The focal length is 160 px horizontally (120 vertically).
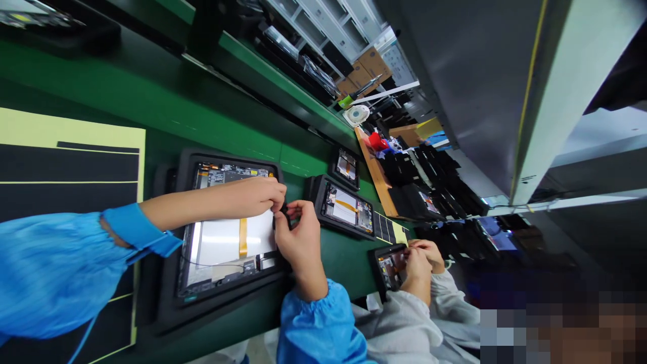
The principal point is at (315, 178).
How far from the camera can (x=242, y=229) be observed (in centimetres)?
22.0

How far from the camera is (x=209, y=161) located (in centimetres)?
23.5

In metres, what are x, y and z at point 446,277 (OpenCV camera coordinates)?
(0.503, 0.504, 0.604)

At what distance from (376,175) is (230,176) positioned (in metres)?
0.68

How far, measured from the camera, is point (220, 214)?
17.1 cm

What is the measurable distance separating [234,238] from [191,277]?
0.06 meters

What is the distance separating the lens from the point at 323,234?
386 millimetres

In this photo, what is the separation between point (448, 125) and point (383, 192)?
2.492 feet

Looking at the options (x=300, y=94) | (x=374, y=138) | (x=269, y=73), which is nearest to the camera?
(x=269, y=73)

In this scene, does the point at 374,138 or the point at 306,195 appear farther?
the point at 374,138

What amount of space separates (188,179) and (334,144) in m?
0.57

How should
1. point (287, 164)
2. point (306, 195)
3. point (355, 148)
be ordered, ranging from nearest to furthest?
point (306, 195)
point (287, 164)
point (355, 148)

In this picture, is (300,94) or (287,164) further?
(300,94)

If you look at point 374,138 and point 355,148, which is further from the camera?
point 374,138

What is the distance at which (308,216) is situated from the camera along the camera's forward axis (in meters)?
0.25

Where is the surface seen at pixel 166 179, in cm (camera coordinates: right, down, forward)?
(-19.3, 0.1, 20.2)

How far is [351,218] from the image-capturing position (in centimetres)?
41.0

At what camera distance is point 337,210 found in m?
0.39

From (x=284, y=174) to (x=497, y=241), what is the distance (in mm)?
1515

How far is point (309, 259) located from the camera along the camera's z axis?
21.6cm

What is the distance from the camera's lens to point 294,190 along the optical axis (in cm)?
38.3

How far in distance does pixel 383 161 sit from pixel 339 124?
394 millimetres

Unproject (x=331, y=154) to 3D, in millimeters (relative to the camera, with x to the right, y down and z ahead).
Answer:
(61, -124, 611)
